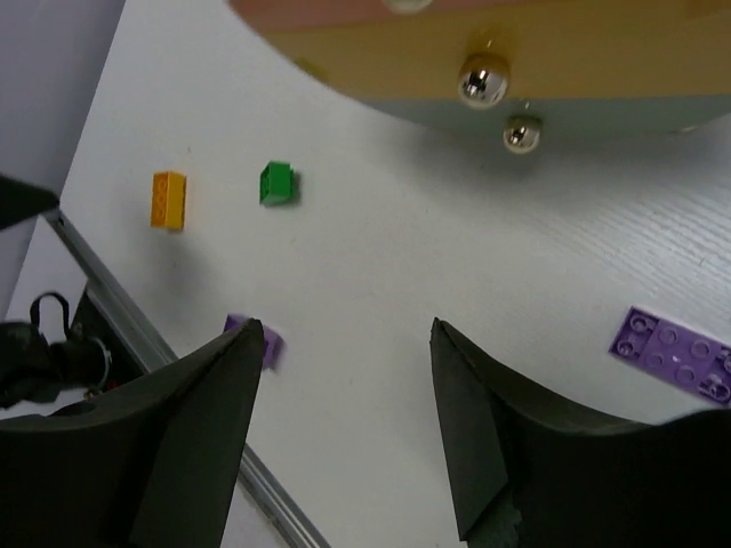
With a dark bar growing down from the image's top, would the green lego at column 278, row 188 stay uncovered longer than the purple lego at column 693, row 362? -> no
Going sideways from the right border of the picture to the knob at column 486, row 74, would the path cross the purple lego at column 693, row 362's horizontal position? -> yes
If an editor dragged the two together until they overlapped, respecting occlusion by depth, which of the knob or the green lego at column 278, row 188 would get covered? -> the green lego
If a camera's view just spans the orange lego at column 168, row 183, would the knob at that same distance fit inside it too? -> yes
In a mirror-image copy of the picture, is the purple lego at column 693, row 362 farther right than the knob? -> no
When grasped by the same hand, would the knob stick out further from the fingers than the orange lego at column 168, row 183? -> no
